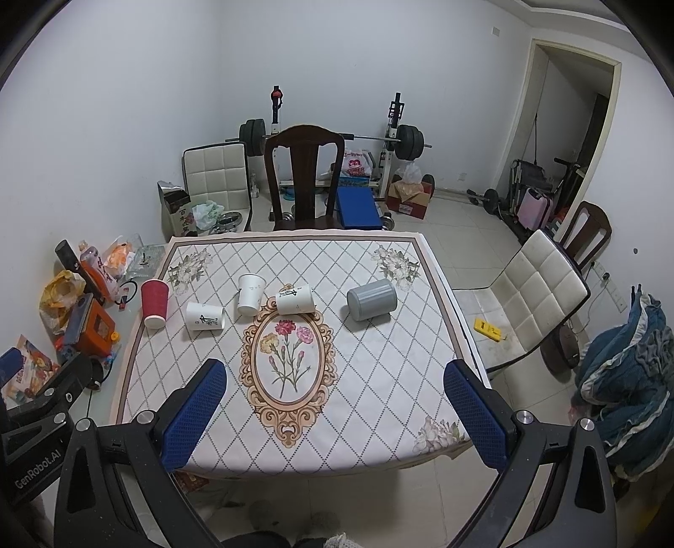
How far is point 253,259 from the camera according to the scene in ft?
2.578

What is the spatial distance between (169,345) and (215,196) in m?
1.195

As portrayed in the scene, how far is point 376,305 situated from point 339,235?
36.3 cm

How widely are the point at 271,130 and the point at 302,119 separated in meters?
0.301

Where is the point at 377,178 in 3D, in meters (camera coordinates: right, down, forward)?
(0.425, -1.078, 2.418)

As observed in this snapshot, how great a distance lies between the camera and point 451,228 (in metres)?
2.329

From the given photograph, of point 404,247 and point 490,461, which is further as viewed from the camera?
point 404,247

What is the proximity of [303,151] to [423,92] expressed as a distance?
63.38 inches

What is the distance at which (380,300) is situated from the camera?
620mm

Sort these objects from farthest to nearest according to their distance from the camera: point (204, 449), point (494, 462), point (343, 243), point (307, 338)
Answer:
1. point (343, 243)
2. point (307, 338)
3. point (204, 449)
4. point (494, 462)

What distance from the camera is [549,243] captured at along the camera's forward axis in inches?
33.27

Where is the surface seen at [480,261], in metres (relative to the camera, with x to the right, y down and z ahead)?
(1.281, -0.215, 2.030)

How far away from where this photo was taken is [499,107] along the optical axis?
191.1 cm

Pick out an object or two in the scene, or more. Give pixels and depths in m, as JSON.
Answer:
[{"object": "red ribbed paper cup", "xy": [155, 304], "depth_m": 0.570}, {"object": "white padded chair", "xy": [530, 304], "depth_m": 0.935}, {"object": "grey ribbed cup", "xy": [371, 299], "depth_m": 0.615}]

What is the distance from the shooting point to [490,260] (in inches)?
81.22

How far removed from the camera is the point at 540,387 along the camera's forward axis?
1.233 m

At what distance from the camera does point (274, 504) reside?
0.816 m

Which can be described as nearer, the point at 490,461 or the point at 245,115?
the point at 490,461
